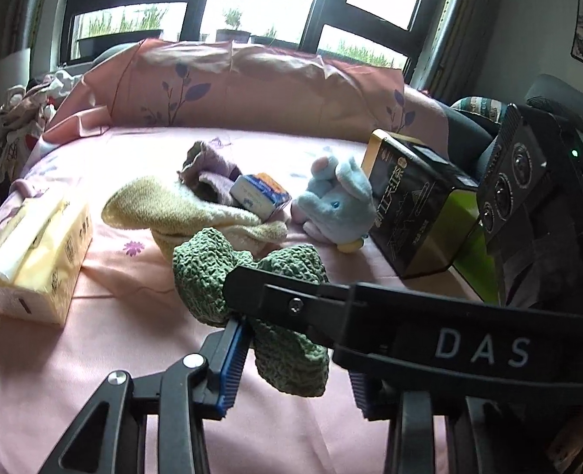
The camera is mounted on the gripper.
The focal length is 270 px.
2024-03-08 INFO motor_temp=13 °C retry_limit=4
Query: Estimate, in the real 3D scene, the distance from the spot at pixel [188, 104] to the bed at [82, 351]. In cm, please.
Result: 55.5
Query: Estimate the distance from the camera to the bed at [82, 351]. In cm, please.
Result: 13.9
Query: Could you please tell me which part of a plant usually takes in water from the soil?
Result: The roots
Query: If you measured straight from the spot at pixel [261, 57] to the green cloth at [208, 273] with a ruler, what would you get? In cm, please.
Result: 62.8
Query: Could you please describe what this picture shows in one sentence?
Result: A black gripper holds a soft dark green item above a pink floral cover, with plush toys, boxes and a long pink cushion behind it, in front of windows.
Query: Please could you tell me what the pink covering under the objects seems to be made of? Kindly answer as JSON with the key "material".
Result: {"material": "fabric"}
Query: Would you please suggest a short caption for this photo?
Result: Gripper among soft toys
Query: Could you figure out which of the spot at pixel [262, 444] and the spot at pixel [259, 54] is farther away?
Result: spot at pixel [259, 54]
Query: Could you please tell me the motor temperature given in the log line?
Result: 13 °C
